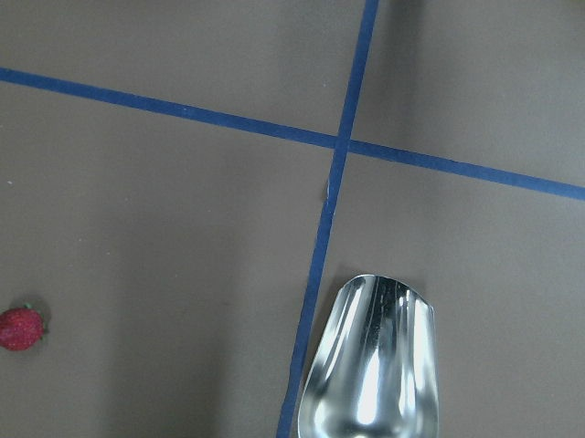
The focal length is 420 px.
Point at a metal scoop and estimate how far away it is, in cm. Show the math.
Position in the image: (370, 388)
Edges: (315, 356), (434, 356)
Apparent size = 434 - 315 = 119 px
Real size: about 9.0 cm
Distance from the camera = focal length * real size / apparent size = 420 * 9.0 / 119 = 31.8 cm
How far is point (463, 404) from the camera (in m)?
0.330
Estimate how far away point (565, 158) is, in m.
0.329
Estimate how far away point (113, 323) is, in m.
0.320
